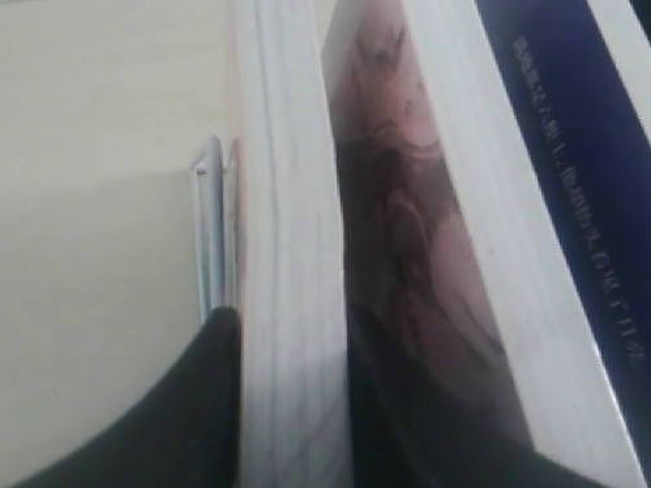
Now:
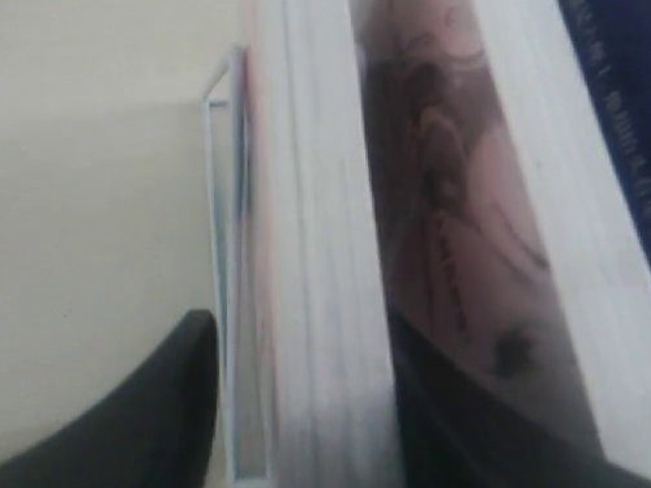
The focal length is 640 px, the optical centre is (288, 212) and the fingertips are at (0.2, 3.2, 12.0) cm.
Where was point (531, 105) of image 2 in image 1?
[484, 192]
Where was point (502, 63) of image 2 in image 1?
[457, 153]
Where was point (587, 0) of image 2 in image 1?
[541, 81]
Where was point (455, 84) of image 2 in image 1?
[416, 171]
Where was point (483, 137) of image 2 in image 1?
[442, 224]
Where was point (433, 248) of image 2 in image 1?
[404, 326]
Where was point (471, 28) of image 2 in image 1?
[428, 120]
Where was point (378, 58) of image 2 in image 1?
[350, 137]
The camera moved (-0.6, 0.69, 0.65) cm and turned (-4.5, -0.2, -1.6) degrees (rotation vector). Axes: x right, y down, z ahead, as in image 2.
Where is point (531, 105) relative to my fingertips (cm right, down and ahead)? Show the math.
Match in image 1: (484, 192)
Lens distortion: small
With the camera's turn undone = (484, 192) rotated by (4.5, 0.2, 1.6) degrees = (489, 147)
Disparity in x = 489 - 531 = -42 px
Pixels from centre = 489 - 288 = 201 px
Depth = (focal length * move right - pixels from centre * move ahead) / disparity = (640 * (-0.6) - 201 * 0.65) / (-42) = (-384 - 130.65) / (-42) = -514.65 / (-42) = 12.3 cm
Right of the camera = (x - centre x) * depth / focal length = (531 - 288) * 12.3 / 640 = 4.7 cm
Down from the camera = (y - centre y) * depth / focal length = (105 - 212) * 12.3 / 640 = -2.1 cm
From the fingertips = (right, down, depth) - fingertips = (4.7, -2.1, 12.3) - (0.2, 3.2, 12.0) = (4.5, -5.3, 0.3) cm
Would closing now pinch that exact spot? no
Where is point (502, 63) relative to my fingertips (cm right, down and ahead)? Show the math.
Match in image 1: (457, 153)
Lens distortion: small
With the camera's turn undone = (457, 153) rotated by (4.5, 0.2, 1.6) degrees = (463, 107)
Disparity in y = 107 - 63 = 44 px
Pixels from centre = 107 - 212 = -105 px
Depth = (focal length * move down - pixels from centre * move ahead) / disparity = (640 * 0.69 - (-105) * 0.65) / 44 = (441.6 - (-68.25)) / 44 = 509.85 / 44 = 11.6 cm
Right of the camera = (x - centre x) * depth / focal length = (502 - 288) * 11.6 / 640 = 3.9 cm
Down from the camera = (y - centre y) * depth / focal length = (63 - 212) * 11.6 / 640 = -2.7 cm
From the fingertips = (right, down, depth) - fingertips = (3.9, -2.7, 11.6) - (0.2, 3.2, 12.0) = (3.7, -5.9, -0.4) cm
Would closing now pinch that exact spot? no
